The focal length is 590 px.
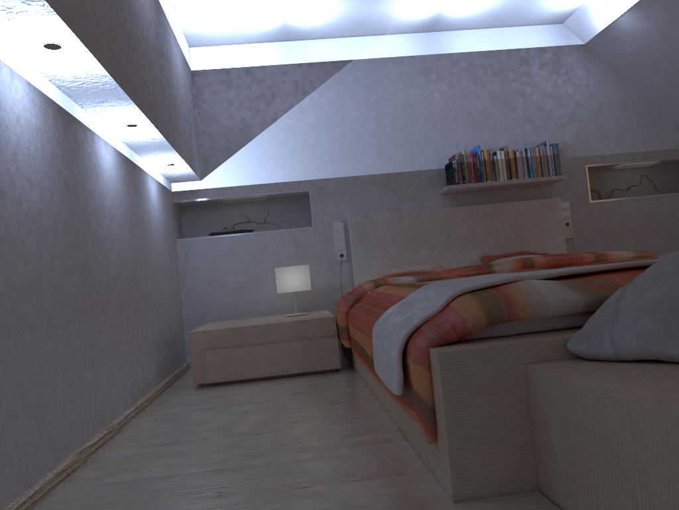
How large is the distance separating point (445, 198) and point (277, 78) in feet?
5.18

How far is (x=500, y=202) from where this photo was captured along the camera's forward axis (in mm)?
4576

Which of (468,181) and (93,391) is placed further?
(468,181)

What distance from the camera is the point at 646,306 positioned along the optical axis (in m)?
1.35

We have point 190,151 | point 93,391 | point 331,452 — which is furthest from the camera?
point 190,151

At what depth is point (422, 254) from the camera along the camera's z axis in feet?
14.4

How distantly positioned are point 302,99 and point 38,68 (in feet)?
8.64

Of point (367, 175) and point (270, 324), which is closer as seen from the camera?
point (270, 324)

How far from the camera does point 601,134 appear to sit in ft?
15.3

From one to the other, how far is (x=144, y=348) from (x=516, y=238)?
2.81 meters

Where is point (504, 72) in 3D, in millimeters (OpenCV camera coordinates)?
(1302, -1432, 4627)

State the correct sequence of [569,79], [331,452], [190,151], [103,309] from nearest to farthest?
[331,452] < [103,309] < [190,151] < [569,79]

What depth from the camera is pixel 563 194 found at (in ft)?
15.2

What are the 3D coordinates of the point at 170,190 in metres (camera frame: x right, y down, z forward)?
(-1.24, -0.47, 4.32)

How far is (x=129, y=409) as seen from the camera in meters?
2.72

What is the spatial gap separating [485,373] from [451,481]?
270 mm

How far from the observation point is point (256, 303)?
14.4 ft

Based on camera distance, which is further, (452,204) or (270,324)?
(452,204)

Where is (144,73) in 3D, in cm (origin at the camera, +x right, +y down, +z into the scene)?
(-91, -84, 273)

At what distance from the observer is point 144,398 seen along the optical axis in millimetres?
2972

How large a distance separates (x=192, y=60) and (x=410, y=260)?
7.28 feet

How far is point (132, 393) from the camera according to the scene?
2.83 meters

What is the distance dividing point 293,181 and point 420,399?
10.3 ft
